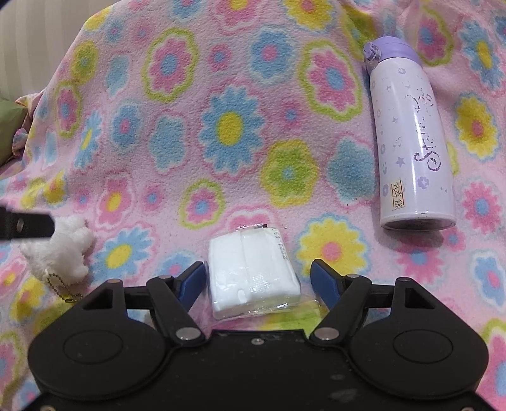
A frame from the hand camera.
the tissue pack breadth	4 centimeters
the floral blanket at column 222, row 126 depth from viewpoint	21 centimeters
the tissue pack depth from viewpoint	12 centimeters
